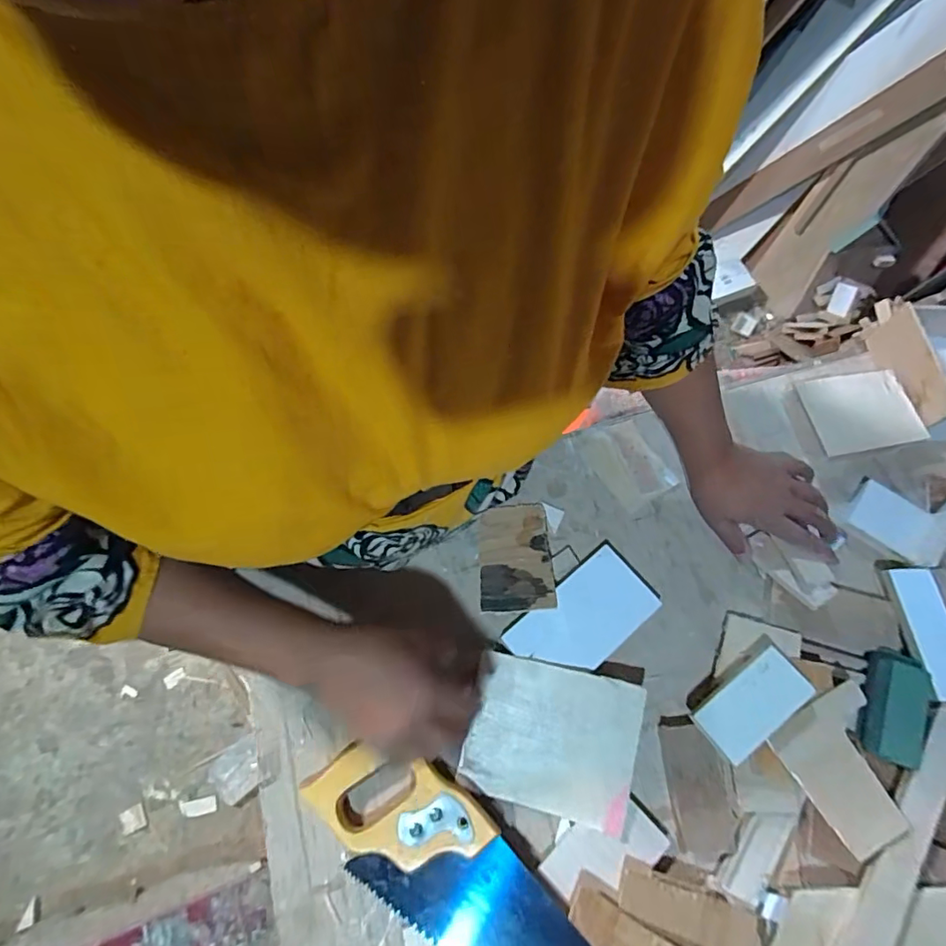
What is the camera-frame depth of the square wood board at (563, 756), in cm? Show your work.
Edge pixels: (471, 723), (634, 771)
True size across the line of sight ≈ 15.2 cm
Size in the image = √((634 - 471)² + (771 - 723)²) = 170 px
Focal length ≈ 520 px
Depth = focal length × true size / size in the image = 520 × 15.2 / 170 = 46.5 cm
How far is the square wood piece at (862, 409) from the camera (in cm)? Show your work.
Edge pixels: (795, 385), (929, 438)
True size across the line of sight ≈ 16.1 cm
Size in the image = √((929 - 795)² + (438 - 385)²) = 144 px
Depth = focal length × true size / size in the image = 520 × 16.1 / 144 = 58.1 cm
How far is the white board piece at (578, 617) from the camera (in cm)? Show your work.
Edge pixels: (511, 654), (621, 556)
True size across the line of sight ≈ 14.5 cm
Size in the image = √((621 - 511)² + (654 - 556)²) = 147 px
Depth = focal length × true size / size in the image = 520 × 14.5 / 147 = 51.3 cm
